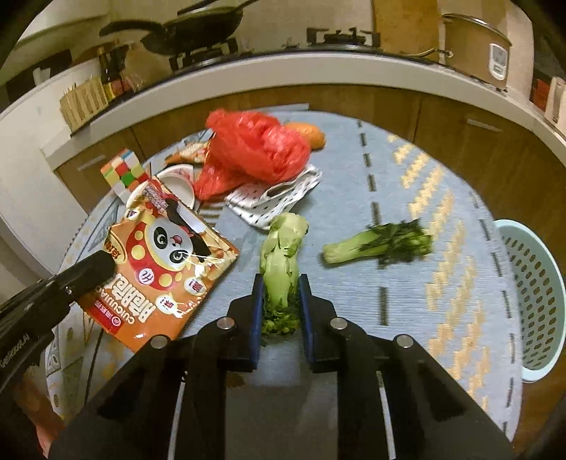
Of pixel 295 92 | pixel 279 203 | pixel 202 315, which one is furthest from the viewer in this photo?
pixel 295 92

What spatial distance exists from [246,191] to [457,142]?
0.502m

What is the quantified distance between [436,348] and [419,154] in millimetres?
217

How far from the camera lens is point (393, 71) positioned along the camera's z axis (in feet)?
0.855

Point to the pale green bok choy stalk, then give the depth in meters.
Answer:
(283, 255), 0.124 meters

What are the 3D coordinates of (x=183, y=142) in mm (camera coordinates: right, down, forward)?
(-177, -157, 341)

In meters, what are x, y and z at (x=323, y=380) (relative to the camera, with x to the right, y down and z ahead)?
(0.025, 0.089, 0.105)

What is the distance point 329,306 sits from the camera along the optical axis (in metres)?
0.092

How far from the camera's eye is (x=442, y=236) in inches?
5.94

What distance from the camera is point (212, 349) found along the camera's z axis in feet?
0.206

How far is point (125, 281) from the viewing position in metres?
0.116

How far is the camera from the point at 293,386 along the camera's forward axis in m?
0.106

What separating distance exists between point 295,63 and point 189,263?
32.6 centimetres

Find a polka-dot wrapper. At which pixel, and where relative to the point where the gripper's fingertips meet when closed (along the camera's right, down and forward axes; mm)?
(272, 198), offset (-9, -65, 66)

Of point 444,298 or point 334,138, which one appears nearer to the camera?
point 444,298

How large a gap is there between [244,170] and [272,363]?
0.164 m

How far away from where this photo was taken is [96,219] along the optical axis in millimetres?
256

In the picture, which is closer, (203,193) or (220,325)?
(220,325)

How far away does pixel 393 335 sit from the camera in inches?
4.47

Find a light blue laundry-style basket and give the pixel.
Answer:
[534,293]

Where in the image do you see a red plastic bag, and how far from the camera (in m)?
[255, 144], 0.168 m

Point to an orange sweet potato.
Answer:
(311, 134)
